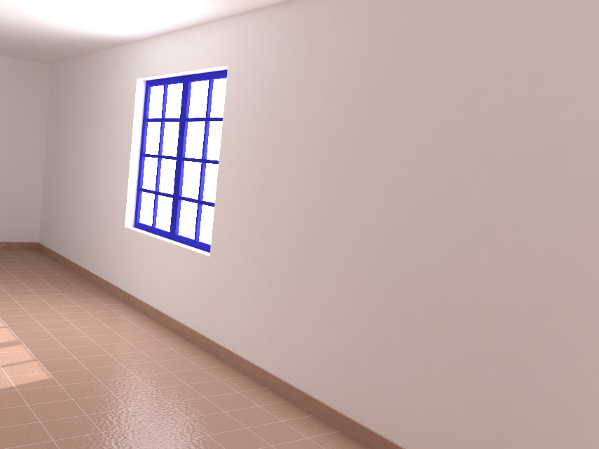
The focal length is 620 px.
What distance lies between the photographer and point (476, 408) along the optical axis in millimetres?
2764

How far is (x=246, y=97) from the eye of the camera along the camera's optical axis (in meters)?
4.39

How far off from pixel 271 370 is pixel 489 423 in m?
1.67

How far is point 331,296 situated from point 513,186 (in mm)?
1312

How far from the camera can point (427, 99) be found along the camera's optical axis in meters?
3.07

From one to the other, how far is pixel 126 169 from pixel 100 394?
9.70ft

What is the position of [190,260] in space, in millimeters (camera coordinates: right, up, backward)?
(-875, -292, -4974)

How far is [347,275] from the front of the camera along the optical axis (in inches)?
137

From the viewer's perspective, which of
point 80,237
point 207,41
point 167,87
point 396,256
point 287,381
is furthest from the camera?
point 80,237

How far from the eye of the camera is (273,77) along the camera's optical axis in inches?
163

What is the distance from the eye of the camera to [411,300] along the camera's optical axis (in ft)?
10.2

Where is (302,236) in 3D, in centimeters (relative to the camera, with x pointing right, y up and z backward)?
(2, -7, -382)

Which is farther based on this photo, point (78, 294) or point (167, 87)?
point (78, 294)

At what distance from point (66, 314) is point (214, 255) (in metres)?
1.59

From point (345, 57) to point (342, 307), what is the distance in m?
1.43

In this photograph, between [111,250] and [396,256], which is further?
[111,250]

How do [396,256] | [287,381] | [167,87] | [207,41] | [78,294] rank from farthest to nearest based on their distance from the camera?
[78,294] → [167,87] → [207,41] → [287,381] → [396,256]

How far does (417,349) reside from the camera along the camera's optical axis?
3053 mm

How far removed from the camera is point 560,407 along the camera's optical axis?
2.45m

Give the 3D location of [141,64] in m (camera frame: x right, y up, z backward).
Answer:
(-1.50, 1.52, -5.90)

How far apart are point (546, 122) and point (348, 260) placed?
1338 mm

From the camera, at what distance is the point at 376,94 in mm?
3350

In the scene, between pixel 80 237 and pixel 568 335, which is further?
pixel 80 237
